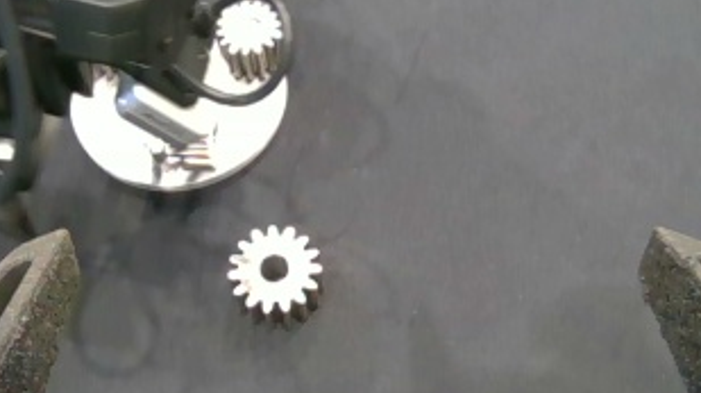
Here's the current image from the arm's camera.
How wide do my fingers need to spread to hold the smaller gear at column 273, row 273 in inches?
2.0 inches.

